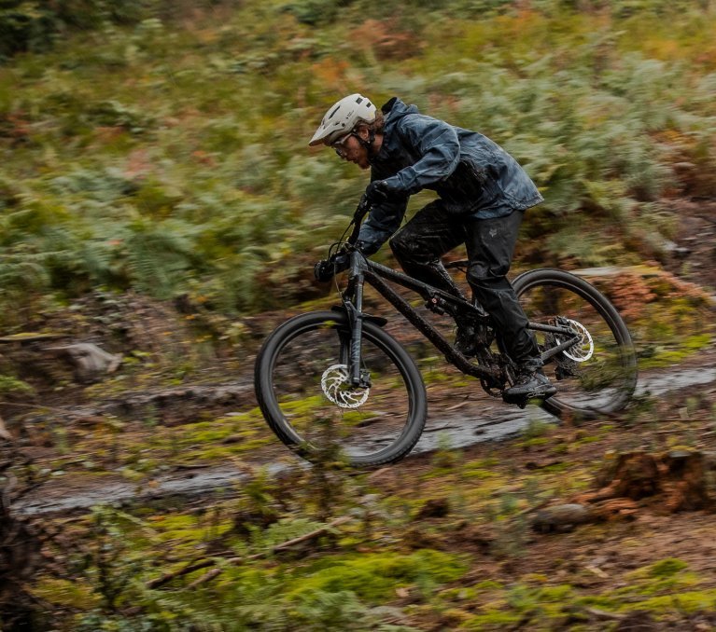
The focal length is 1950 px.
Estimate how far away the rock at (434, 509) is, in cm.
1015.6
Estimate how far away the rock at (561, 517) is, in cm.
951.6
